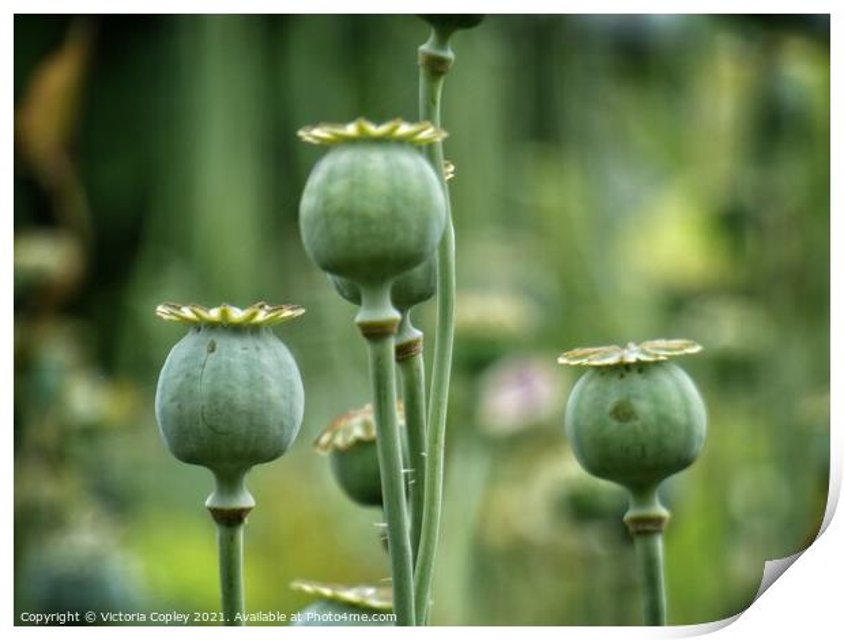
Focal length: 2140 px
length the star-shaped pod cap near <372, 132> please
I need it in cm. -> My estimate is 3.9 cm.
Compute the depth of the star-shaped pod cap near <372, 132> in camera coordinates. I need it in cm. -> About 57.2 cm from the camera.
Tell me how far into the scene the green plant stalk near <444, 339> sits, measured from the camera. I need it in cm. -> About 61.1 cm.
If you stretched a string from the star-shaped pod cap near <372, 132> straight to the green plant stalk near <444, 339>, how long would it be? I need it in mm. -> Just about 71 mm.
